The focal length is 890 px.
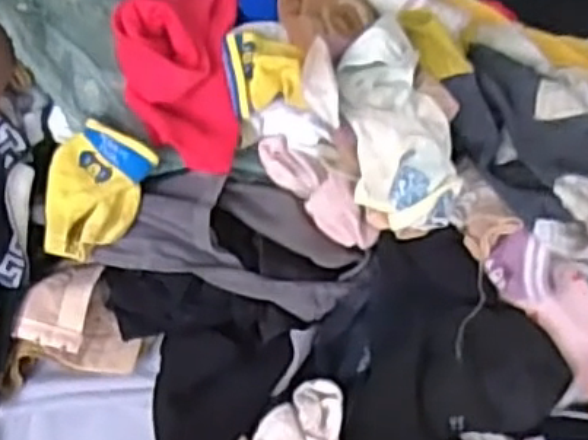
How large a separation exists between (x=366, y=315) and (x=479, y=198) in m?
0.11

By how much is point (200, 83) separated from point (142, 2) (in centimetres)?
6.7

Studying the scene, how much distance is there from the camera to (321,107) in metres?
0.54

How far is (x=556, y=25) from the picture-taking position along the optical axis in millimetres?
880

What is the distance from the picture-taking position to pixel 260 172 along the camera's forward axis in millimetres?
621

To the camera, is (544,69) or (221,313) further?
(544,69)

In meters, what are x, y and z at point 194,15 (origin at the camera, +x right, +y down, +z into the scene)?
(-0.071, -0.147, 0.638)

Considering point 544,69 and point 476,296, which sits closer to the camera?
point 476,296

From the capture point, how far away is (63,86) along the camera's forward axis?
1.970ft

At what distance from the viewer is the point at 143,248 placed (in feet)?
1.88

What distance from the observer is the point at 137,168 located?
575 mm

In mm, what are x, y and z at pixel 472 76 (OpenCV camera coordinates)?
(126, -102, 644)

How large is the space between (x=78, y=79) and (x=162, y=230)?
0.412 ft

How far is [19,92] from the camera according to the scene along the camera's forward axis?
2.077 feet

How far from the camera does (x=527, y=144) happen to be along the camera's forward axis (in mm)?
611

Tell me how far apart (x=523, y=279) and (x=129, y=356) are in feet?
0.87

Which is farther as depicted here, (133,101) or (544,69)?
(544,69)

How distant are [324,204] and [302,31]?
0.12 meters

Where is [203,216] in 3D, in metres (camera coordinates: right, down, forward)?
(-0.059, -0.002, 0.575)

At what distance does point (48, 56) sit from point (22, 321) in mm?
182

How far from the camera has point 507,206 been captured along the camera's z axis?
23.16 inches
